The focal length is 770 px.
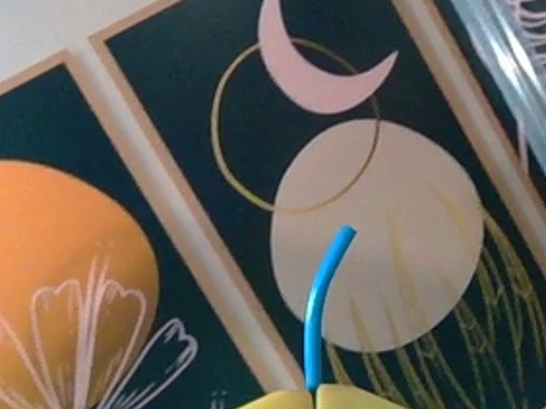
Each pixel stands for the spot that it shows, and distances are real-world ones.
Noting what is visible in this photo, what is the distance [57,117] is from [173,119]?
113mm

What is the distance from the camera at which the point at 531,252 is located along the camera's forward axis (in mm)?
901

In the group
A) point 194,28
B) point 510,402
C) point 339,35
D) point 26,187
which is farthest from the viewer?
point 510,402

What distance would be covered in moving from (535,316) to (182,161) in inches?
17.88

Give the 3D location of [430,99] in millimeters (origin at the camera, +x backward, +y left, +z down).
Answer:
(-864, -181, -120)

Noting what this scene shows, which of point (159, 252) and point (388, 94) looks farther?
point (388, 94)

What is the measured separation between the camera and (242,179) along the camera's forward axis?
0.799 meters

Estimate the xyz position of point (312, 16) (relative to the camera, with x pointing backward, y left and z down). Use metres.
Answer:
(-0.821, -0.043, -0.205)

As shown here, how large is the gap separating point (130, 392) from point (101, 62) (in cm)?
32.4

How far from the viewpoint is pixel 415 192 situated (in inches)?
33.80

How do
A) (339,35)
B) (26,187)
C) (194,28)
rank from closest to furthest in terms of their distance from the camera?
1. (26,187)
2. (194,28)
3. (339,35)

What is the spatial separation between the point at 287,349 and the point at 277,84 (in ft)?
0.917

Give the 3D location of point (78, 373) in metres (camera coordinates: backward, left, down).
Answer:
(-0.749, 0.186, 0.160)

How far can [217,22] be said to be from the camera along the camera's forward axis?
788 millimetres

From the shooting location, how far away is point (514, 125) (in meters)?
0.895

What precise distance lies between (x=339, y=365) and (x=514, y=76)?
1.261ft

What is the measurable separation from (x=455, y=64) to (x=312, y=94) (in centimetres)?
18.2

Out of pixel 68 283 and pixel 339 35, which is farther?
pixel 339 35

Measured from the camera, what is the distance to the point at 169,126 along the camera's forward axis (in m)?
0.774

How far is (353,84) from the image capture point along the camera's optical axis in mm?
836

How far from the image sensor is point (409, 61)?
2.808ft

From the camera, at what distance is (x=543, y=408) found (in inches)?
35.65
